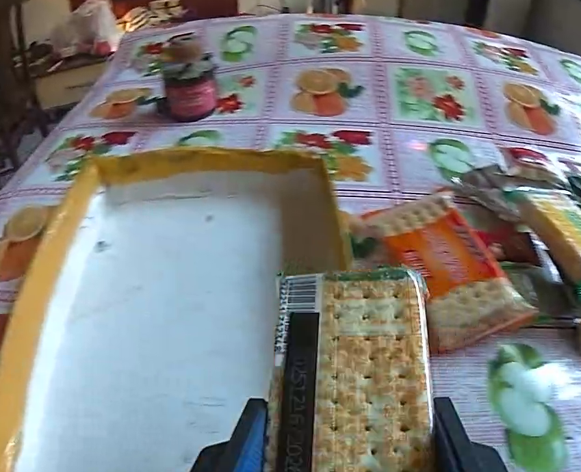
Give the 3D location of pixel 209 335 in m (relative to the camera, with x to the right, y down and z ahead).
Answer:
(-0.048, 0.057, 0.238)

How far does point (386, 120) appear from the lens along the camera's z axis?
42.6 cm

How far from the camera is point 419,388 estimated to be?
0.337 ft

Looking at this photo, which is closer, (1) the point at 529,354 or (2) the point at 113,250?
(1) the point at 529,354

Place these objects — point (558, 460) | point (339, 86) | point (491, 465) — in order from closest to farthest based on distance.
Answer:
point (491, 465) < point (558, 460) < point (339, 86)

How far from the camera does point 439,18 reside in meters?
1.999

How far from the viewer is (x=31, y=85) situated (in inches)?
55.70

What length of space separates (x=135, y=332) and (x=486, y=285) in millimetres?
211

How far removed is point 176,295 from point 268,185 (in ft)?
0.375

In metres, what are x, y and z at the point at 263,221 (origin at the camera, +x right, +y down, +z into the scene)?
(-0.020, -0.010, 0.309)

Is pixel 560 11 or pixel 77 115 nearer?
pixel 77 115

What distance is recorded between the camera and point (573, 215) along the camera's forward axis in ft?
0.831

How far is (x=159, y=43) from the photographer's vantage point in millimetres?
569

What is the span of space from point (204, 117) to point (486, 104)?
31.3cm

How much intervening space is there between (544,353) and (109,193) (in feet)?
1.107

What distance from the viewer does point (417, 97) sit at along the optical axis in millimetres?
444

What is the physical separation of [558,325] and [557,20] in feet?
6.765

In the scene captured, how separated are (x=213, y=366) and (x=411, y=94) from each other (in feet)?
1.216

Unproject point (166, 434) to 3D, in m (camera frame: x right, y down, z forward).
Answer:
(-0.067, 0.098, 0.193)

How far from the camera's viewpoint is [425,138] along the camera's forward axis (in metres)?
0.399

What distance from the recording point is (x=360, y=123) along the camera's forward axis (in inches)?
16.58

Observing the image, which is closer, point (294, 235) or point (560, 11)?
point (294, 235)

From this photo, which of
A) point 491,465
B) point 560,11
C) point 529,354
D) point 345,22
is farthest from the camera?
point 560,11
